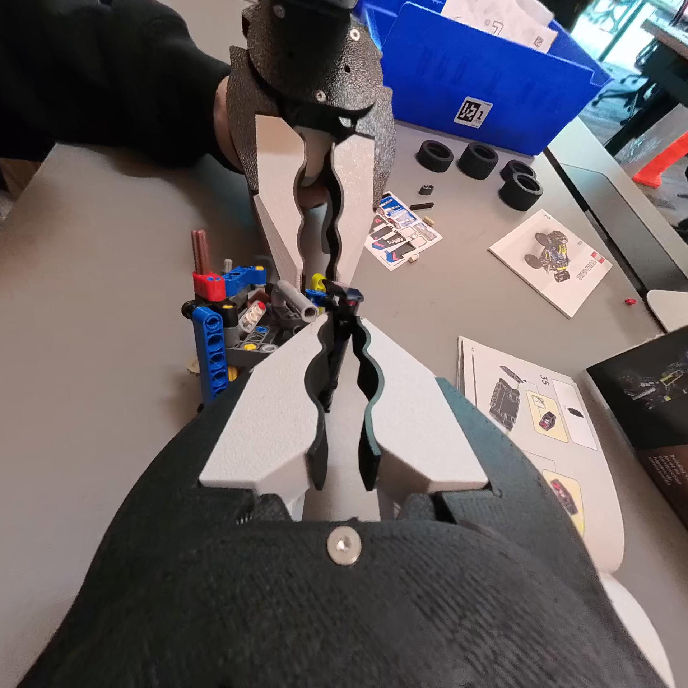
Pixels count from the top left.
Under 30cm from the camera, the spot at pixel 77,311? yes
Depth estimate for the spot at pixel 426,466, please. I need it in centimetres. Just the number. 7
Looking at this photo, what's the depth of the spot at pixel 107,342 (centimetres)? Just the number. 17
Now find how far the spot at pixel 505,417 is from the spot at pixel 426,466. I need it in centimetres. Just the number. 16
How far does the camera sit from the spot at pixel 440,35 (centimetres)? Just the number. 31
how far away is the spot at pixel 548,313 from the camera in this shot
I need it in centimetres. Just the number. 28
